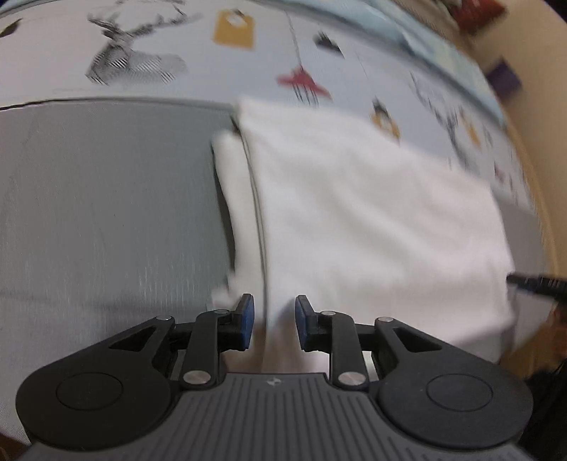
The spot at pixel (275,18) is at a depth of 34.9 centimetres.
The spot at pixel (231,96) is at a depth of 25.9 centimetres.
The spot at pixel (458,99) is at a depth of 57.7 centimetres.
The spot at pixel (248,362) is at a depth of 16.3 centimetres.
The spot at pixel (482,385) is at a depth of 4.6 centimetres.
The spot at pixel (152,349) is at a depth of 7.0 centimetres.
